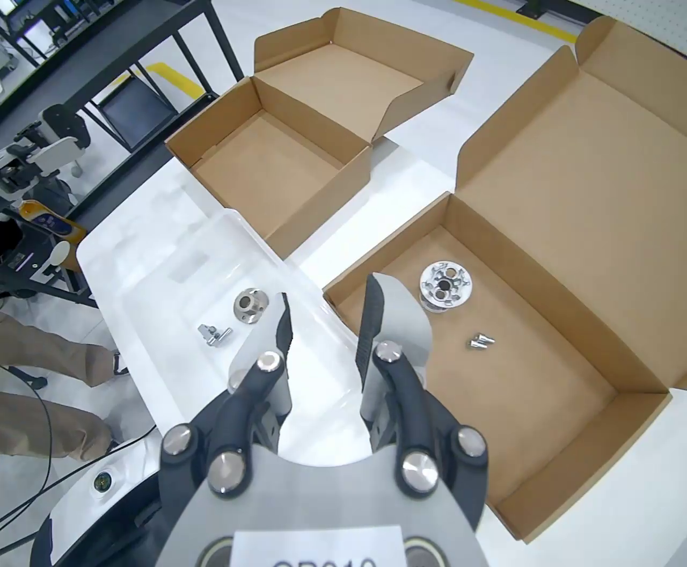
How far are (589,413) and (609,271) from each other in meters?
0.169

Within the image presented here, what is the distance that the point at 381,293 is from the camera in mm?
105

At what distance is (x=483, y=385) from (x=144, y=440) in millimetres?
815

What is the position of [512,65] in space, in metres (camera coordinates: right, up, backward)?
(0.937, 1.149, -1.237)

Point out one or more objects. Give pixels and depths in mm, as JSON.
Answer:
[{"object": "small metal clip", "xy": [213, 335], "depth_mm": 381}, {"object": "small bolt", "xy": [482, 339], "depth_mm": 319}, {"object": "round metal hub", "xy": [247, 305], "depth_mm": 402}, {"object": "flat perforated disc", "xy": [446, 283], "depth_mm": 302}]

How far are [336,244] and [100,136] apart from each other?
218.0 centimetres

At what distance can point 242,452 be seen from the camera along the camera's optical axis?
6.1cm

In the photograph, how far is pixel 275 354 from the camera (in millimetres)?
89

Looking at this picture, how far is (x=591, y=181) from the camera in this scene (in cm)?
25.7

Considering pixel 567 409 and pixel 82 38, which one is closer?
pixel 567 409

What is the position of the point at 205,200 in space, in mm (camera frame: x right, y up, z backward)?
(-249, 154, -483)

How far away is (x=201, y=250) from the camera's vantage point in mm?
366

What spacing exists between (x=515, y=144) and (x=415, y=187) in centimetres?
15.2

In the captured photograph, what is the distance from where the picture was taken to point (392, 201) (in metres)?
0.420

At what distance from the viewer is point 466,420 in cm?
30.2

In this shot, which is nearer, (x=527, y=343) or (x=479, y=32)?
(x=527, y=343)

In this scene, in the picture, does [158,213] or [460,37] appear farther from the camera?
[460,37]

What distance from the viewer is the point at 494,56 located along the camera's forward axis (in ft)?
4.172
